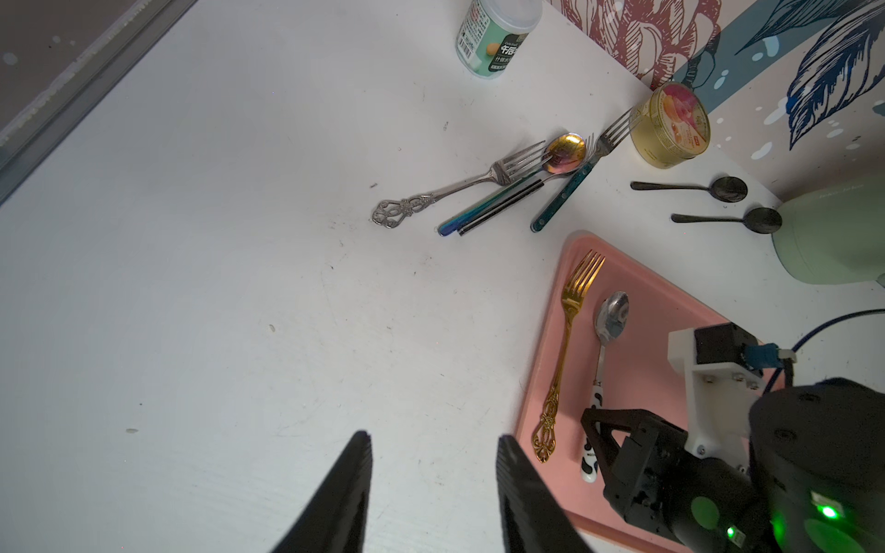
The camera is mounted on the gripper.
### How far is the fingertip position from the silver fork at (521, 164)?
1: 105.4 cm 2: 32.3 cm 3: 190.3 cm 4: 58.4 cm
2

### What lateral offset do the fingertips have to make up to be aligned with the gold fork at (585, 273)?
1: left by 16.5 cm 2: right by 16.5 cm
2

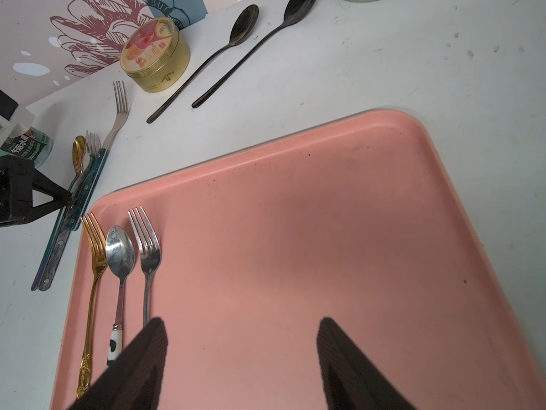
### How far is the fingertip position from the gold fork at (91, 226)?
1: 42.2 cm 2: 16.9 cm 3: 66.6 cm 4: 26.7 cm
4

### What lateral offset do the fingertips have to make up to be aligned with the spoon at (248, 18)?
Right by 0.8 cm

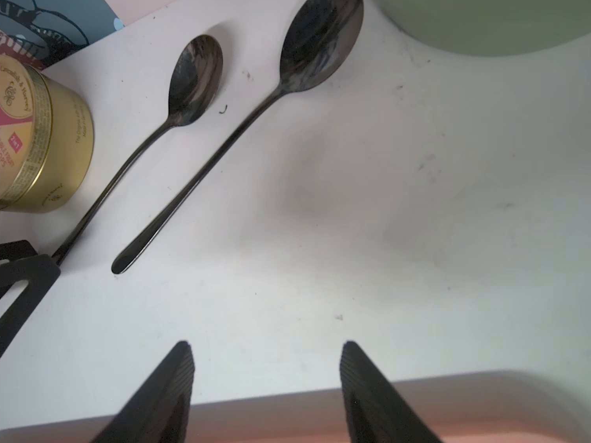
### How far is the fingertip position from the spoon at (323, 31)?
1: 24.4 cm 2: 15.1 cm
2

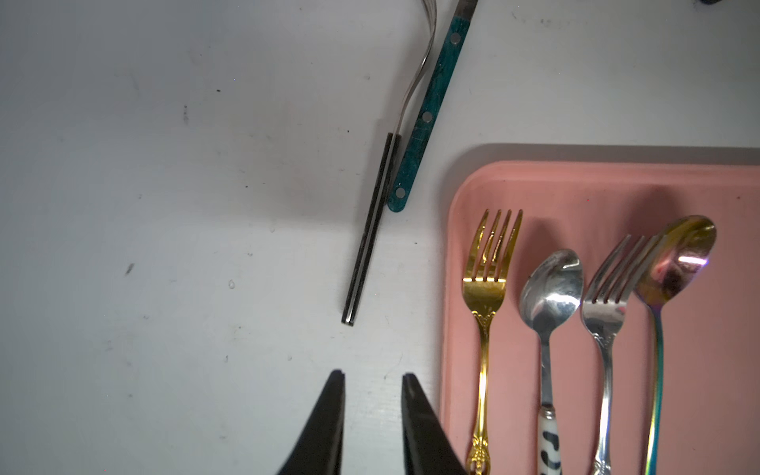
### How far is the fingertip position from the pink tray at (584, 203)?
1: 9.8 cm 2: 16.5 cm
2

